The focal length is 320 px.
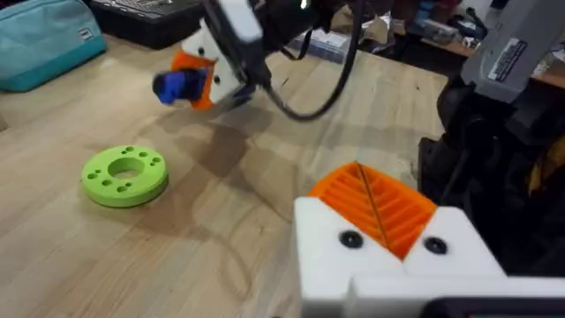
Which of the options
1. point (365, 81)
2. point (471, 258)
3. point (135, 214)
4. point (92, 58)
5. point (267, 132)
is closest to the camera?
point (471, 258)

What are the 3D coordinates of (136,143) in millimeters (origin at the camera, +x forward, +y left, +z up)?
(429, 191, 25)

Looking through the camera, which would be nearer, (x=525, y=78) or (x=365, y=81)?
(x=525, y=78)

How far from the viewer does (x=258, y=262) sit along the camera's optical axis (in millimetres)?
321

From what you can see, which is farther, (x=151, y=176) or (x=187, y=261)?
(x=151, y=176)

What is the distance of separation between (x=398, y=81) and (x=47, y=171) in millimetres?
711

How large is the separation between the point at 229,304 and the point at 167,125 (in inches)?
11.23

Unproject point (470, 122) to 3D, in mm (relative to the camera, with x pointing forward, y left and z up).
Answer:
(385, -229, 48)

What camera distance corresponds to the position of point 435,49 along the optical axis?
70.25 inches

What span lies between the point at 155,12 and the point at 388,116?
1.685ft

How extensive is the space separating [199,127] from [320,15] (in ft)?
0.757

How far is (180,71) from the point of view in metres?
0.427

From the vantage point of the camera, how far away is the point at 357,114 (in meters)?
0.605

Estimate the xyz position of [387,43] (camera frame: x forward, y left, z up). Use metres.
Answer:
(1.488, -0.500, 0.548)

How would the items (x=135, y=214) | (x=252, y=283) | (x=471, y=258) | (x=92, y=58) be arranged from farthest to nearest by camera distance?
(x=92, y=58) > (x=135, y=214) > (x=252, y=283) > (x=471, y=258)

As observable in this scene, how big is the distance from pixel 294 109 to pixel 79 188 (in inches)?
13.94

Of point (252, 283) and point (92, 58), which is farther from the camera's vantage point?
point (92, 58)

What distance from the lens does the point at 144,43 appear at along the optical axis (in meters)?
0.666

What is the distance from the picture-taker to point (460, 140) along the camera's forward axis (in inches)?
16.00

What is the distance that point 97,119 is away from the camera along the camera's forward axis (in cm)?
45.4

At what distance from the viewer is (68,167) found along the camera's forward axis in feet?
1.229

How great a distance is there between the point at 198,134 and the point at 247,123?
0.085 m

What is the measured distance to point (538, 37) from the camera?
0.330m
